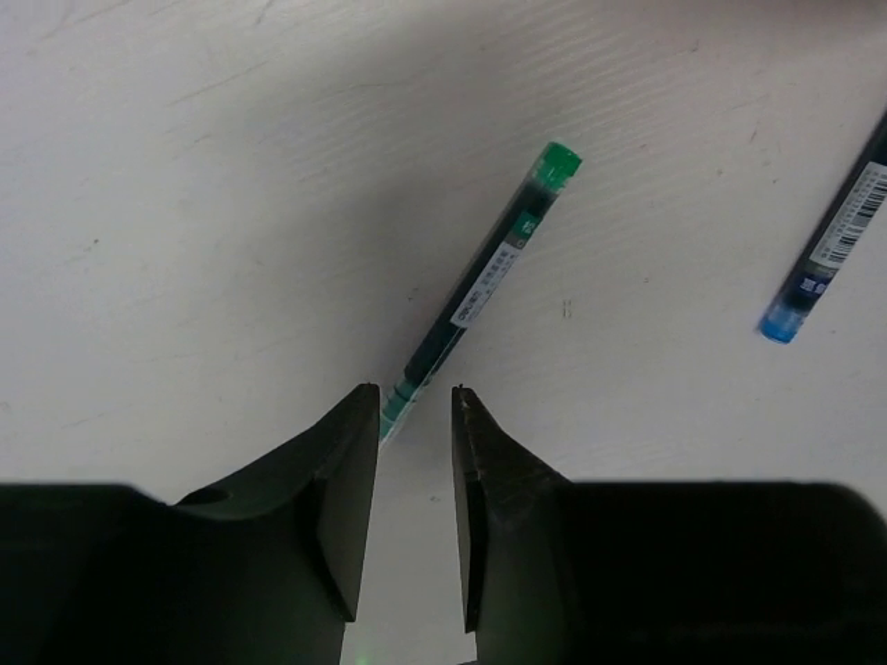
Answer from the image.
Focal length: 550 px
With respect to the gripper tips, the lateral displacement of the green pen at pixel <559, 162> is 3.8 cm to the right.
The Euclidean distance from the gripper fingertips to the blue pen at pixel <861, 197> is 13.5 cm.
Moving straight along its axis, the tool tip reaches the level of the green pen at pixel <559, 162> after 4.4 cm.
